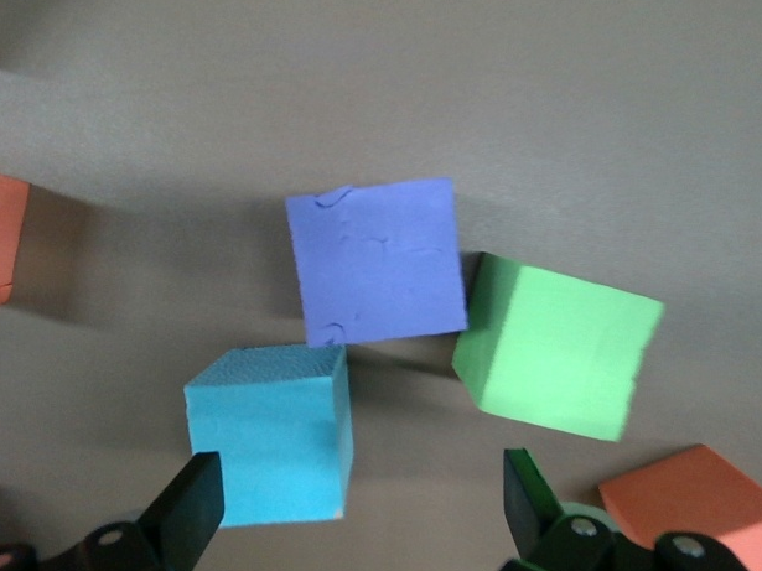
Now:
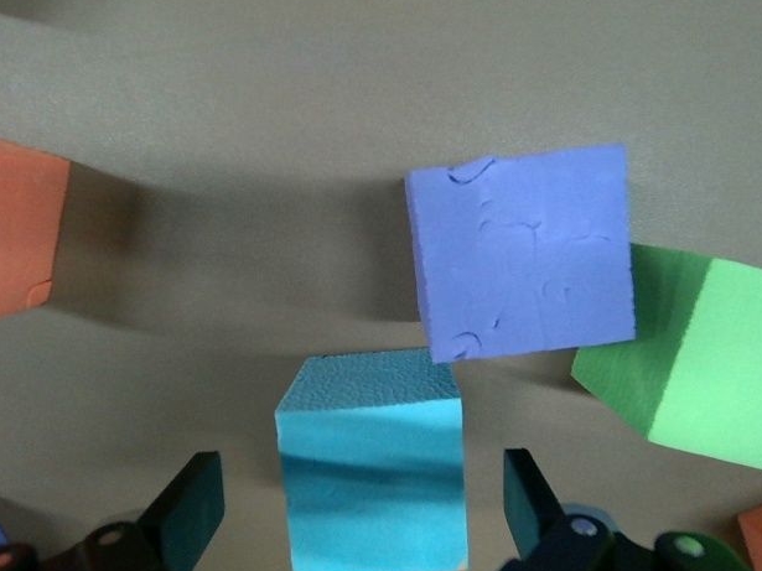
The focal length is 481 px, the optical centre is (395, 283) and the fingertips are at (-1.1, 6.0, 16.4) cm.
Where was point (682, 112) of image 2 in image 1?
[534, 147]
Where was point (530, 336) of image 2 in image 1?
[384, 326]
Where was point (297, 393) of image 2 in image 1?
[208, 374]
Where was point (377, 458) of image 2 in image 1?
[266, 424]
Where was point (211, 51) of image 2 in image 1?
[147, 95]
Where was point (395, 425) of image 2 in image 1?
[279, 397]
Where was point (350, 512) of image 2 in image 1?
[245, 470]
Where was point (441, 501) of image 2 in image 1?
[319, 459]
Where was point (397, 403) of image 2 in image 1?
[281, 380]
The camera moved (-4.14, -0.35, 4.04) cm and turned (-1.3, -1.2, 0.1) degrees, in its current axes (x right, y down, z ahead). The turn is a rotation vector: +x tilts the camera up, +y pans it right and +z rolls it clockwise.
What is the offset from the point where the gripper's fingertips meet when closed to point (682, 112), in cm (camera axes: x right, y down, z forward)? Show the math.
Match in image 1: (534, 147)
Lens distortion: small
Corrected for the turn = (534, 147) rotated by (1.3, 1.2, -0.1) degrees = (546, 134)
Parallax in x = 546 - 682 = -136 px
Pixels from centre = 546 - 395 = 151 px
Depth = (focal length × move right - pixels from centre × move ahead) / parallax = (481 × (-4.14) - 151 × 4.04) / (-136) = (-1991.34 - 610.04) / (-136) = -2601.38 / (-136) = 19.1 cm
Right of the camera ≈ 11.5 cm
Down from the camera ≈ -6.9 cm
Offset = (right, down, depth) - fingertips = (11.5, -6.9, 19.1) - (-1.1, 6.0, 16.4) = (12.6, -12.9, 2.7) cm
Would closing now pinch that exact spot? no
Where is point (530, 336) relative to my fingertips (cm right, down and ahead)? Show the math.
Match in image 1: (384, 326)
Lens distortion: small
Corrected for the turn = (384, 326) rotated by (1.3, 1.2, -0.1) degrees = (394, 315)
Parallax in x = 394 - 530 = -136 px
Pixels from centre = 394 - 395 = -1 px
Depth = (focal length × move right - pixels from centre × move ahead) / parallax = (481 × (-4.14) - (-1) × 4.04) / (-136) = (-1991.34 - (-4.04)) / (-136) = -1987.3 / (-136) = 14.6 cm
Right of the camera = (x - centre x) × depth / focal length = (530 - 395) × 14.6 / 481 = 4.1 cm
Down from the camera = (y - centre y) × depth / focal length = (336 - 283) × 14.6 / 481 = 1.6 cm
Offset = (right, down, depth) - fingertips = (4.1, 1.6, 14.6) - (-1.1, 6.0, 16.4) = (5.2, -4.4, -1.8) cm
Would closing now pinch that exact spot? no
